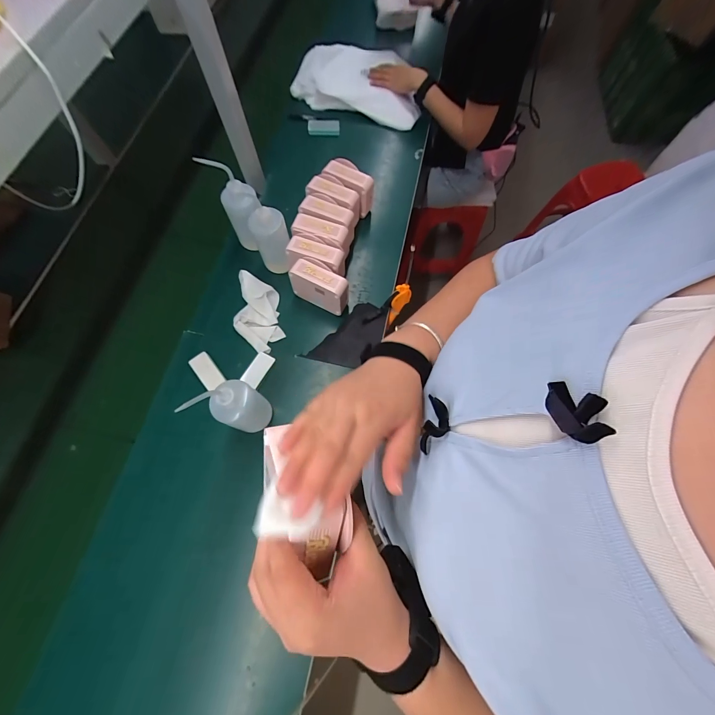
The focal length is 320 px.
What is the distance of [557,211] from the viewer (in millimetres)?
1448

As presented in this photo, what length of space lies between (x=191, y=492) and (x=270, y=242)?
0.55 metres

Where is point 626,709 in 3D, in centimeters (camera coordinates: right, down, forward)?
(12.2, 16.0, 14.5)

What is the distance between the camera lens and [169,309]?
0.88m

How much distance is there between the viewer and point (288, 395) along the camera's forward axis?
68.3cm

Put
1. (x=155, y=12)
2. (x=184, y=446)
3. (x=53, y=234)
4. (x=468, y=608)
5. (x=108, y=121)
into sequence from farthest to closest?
(x=155, y=12) > (x=108, y=121) > (x=53, y=234) > (x=184, y=446) > (x=468, y=608)

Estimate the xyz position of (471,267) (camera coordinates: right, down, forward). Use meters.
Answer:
(0.145, -0.115, 0.407)

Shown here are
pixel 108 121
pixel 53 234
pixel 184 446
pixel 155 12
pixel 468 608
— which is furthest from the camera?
pixel 155 12

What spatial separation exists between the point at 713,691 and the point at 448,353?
237 millimetres

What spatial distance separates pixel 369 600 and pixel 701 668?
0.574ft

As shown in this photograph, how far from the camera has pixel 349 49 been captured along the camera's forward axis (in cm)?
97.0

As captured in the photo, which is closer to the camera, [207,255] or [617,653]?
[617,653]

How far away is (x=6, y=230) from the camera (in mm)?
746

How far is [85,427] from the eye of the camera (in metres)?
0.65

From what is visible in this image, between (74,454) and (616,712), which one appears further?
(74,454)

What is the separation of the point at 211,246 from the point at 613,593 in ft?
3.00

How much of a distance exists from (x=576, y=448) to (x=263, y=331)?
2.092 ft

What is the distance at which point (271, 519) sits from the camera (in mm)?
208

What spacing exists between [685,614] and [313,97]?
123.8cm

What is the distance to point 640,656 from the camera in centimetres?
14.4

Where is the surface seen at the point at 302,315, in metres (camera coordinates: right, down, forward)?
(-0.130, -0.099, 0.754)

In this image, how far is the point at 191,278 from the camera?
0.86 meters

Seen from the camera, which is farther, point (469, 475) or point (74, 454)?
point (74, 454)
